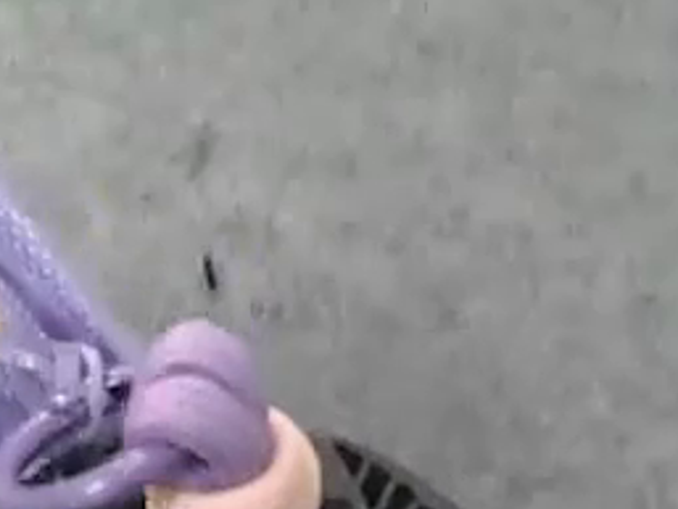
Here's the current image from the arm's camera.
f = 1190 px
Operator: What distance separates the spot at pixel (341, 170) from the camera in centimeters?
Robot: About 40.0 cm.
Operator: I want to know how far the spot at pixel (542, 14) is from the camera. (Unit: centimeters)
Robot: About 44.7 cm.
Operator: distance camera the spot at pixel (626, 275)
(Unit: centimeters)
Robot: About 38.0 cm.
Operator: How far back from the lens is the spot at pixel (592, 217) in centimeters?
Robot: About 39.3 cm.
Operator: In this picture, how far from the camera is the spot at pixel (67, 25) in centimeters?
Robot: About 43.5 cm.
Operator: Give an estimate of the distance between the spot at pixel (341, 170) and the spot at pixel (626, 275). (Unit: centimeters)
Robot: About 9.8 cm.
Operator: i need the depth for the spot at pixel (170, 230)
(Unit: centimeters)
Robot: About 38.2 cm.
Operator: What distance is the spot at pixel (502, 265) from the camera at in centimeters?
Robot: About 38.0 cm.
